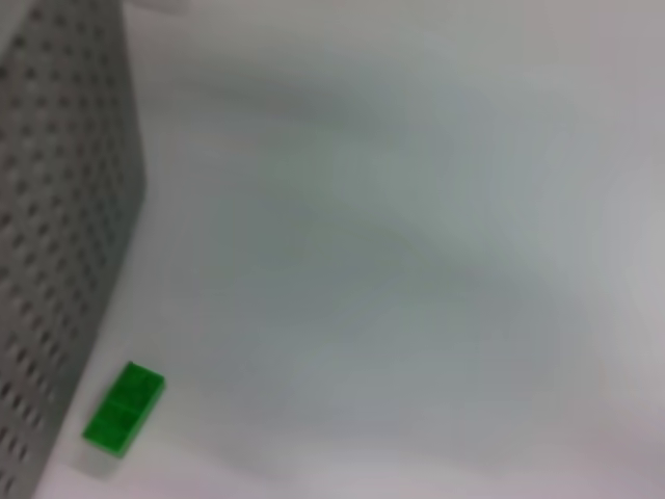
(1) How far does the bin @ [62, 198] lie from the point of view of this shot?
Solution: About 19.1 cm.
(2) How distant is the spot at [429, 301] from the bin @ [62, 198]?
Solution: Looks like 16.1 cm.
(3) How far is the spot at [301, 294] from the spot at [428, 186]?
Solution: I'd say 9.0 cm.
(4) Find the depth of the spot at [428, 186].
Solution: 31.8 cm from the camera.
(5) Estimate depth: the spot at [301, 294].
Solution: That's 28.0 cm.
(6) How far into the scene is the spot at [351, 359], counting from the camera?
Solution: That's 26.7 cm.
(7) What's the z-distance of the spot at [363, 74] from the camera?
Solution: The camera is 35.3 cm from the spot at [363, 74].
